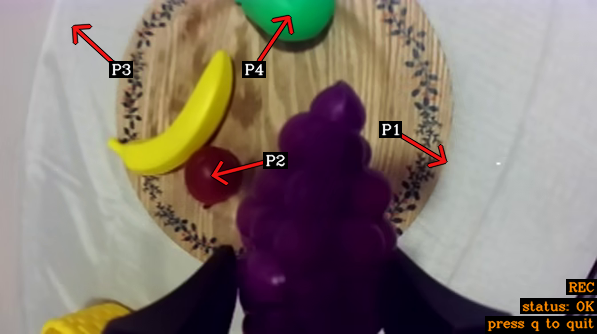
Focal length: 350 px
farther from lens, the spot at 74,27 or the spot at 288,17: The spot at 74,27
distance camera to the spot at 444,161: 26.9 cm
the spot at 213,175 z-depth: 28.1 cm
